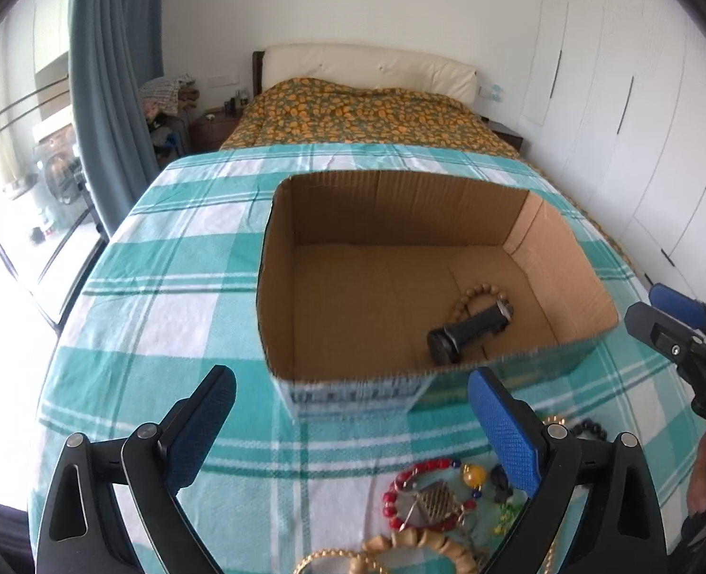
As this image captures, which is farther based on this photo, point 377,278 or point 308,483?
point 377,278

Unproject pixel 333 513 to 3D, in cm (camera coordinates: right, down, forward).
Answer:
(-1.3, 15.5, 15.6)

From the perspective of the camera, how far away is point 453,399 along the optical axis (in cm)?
20.1

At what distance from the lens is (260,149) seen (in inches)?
21.64

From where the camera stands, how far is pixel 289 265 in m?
0.279

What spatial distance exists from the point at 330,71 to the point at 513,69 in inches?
66.32

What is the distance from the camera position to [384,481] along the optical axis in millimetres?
175

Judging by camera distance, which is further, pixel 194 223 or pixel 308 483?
pixel 194 223

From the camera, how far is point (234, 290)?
0.285 m

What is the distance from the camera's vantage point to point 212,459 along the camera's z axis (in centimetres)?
17.2

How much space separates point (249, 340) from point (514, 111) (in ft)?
10.063

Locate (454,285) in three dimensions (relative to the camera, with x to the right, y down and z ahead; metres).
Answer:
(0.110, -0.001, 0.305)

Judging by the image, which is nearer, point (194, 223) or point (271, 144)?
point (194, 223)

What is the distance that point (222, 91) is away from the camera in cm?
179.3

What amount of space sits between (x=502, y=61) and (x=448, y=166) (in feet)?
7.958

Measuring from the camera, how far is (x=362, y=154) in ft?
1.782

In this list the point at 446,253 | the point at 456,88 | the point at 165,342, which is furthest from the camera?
the point at 456,88

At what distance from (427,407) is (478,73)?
9.071ft

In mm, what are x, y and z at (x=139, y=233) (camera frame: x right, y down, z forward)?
(-313, -79, 342)

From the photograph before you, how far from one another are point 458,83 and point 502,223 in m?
2.248

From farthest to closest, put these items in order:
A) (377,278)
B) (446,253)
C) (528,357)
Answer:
(446,253)
(377,278)
(528,357)

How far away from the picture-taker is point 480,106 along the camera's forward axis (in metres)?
2.122

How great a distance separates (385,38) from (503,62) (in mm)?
1108
